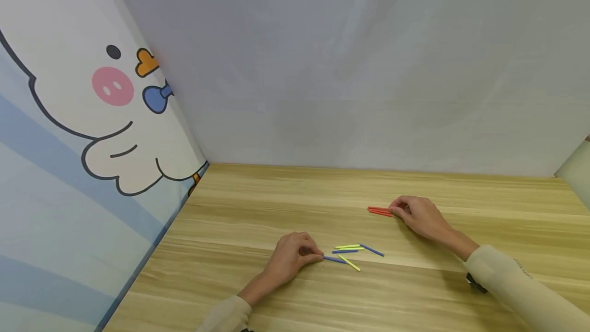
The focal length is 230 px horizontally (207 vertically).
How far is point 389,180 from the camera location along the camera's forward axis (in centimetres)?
65.9

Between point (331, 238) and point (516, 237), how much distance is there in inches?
15.51

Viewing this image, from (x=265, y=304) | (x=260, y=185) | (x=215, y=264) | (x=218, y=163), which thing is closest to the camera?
(x=265, y=304)

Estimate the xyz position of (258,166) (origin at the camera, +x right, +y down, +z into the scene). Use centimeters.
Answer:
(-13.5, 0.0, 77.6)

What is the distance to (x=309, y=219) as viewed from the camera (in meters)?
0.61

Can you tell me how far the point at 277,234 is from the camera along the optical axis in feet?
1.94

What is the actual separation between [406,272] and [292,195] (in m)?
0.34

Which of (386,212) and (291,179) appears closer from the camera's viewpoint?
(386,212)

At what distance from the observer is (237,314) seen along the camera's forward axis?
1.261 ft

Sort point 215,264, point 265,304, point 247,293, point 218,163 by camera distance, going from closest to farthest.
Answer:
point 247,293, point 265,304, point 215,264, point 218,163

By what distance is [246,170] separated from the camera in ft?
2.52

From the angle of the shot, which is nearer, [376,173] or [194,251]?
[194,251]

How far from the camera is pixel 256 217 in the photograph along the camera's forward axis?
25.08 inches

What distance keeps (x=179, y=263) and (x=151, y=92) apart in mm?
474

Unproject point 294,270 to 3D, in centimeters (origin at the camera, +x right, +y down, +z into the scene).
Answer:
(-1.0, 22.4, 45.8)

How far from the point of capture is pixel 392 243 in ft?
1.76

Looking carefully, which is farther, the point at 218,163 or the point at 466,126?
the point at 218,163

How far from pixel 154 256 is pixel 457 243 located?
673 mm

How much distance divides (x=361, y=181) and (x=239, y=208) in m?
0.36

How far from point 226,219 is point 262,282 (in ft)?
0.86

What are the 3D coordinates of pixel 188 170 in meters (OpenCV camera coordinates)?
(-0.343, 0.012, 0.727)

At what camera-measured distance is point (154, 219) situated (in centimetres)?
61.2

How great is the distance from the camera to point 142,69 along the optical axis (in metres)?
0.56
